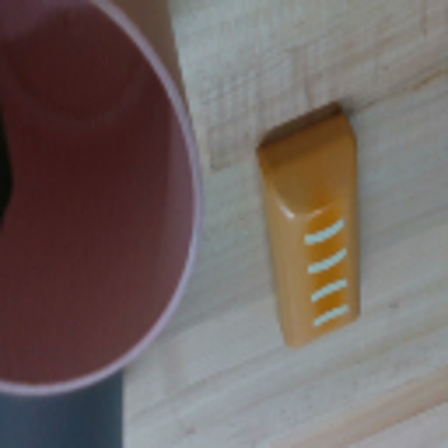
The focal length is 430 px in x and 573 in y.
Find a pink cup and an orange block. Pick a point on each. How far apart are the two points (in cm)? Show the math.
Pink cup: pixel (89, 194), depth ≈ 14.5 cm
Orange block: pixel (320, 229), depth ≈ 20.6 cm
Difference across the image ≈ 9.1 cm
Depth difference = 20.6 − 14.5 = 6.1 cm
Straight-line distance = √(difference across the image² + depth difference²) = √(9.1² + 6.1²) = 11.0 cm
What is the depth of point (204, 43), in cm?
18.3
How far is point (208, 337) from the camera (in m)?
0.260
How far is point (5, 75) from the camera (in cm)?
15.8
